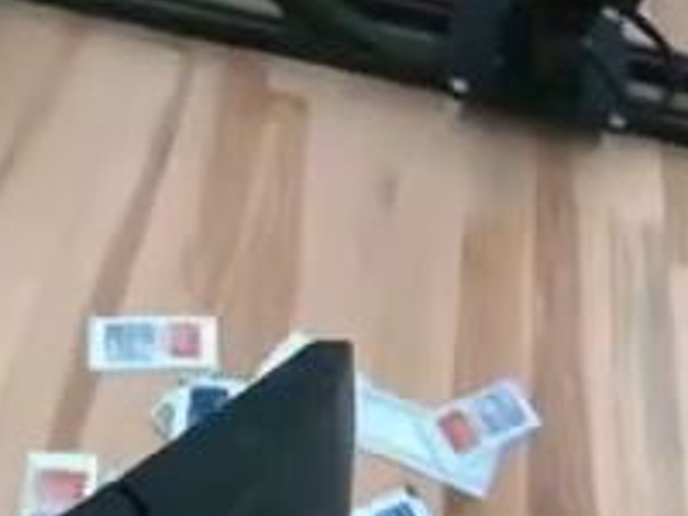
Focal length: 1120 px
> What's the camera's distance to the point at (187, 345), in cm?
58.9
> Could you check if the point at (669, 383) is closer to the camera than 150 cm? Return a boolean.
true
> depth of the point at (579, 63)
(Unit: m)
0.706
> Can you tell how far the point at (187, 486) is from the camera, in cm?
7.7
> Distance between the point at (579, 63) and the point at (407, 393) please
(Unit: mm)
255
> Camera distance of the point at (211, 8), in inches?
28.3
